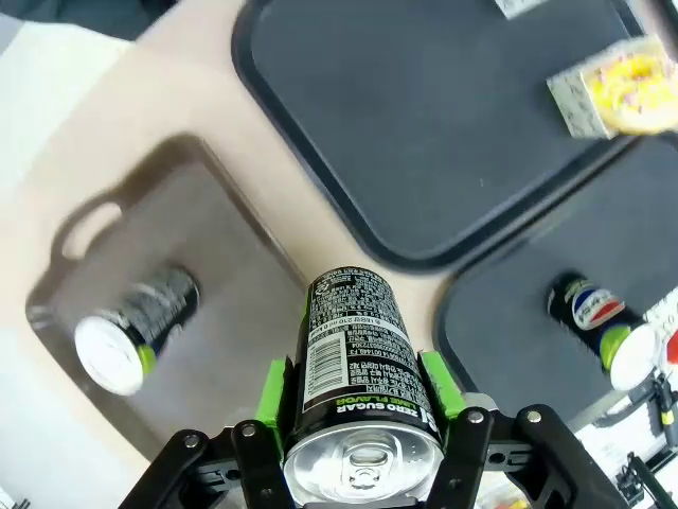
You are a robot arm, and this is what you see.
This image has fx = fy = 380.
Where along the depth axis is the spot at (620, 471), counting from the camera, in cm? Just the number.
64.2
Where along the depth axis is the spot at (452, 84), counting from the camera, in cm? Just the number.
26.1
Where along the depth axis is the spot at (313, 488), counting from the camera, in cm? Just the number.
10.3
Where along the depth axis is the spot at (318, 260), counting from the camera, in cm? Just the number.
30.9
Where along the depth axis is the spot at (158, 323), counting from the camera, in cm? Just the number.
23.4
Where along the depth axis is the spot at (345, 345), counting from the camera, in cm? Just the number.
12.5
